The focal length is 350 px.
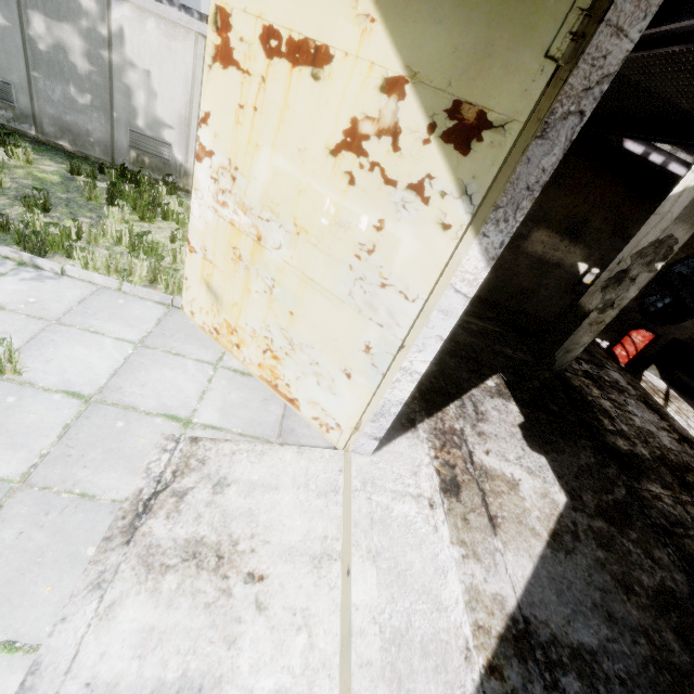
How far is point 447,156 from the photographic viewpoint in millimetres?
2270

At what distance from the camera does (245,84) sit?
2936 mm

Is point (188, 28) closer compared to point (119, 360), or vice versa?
point (119, 360)

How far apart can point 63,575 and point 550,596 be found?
13.6 ft

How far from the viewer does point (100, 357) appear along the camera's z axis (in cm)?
413

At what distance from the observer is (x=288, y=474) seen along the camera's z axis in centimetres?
347

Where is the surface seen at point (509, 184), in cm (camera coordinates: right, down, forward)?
(104, -104, 222)

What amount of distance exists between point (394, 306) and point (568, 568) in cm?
337

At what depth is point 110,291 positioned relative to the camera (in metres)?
5.09

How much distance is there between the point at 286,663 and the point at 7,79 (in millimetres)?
11997

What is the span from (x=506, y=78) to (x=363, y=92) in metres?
0.95

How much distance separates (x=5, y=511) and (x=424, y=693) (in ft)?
11.2

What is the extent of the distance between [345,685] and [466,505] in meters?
2.07

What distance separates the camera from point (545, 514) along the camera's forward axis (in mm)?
4102

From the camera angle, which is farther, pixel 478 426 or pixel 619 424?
pixel 619 424

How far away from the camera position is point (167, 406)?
12.9 ft

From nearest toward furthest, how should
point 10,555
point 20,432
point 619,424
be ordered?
point 10,555
point 20,432
point 619,424

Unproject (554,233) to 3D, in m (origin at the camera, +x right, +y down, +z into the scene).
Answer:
(5.13, -2.80, 8.58)

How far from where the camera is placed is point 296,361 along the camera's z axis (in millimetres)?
3680

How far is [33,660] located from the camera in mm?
2180

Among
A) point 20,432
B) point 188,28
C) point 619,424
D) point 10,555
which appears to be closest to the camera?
point 10,555

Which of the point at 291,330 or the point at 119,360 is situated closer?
the point at 291,330

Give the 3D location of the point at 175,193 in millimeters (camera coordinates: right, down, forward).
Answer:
(-4284, -3824, 8648)
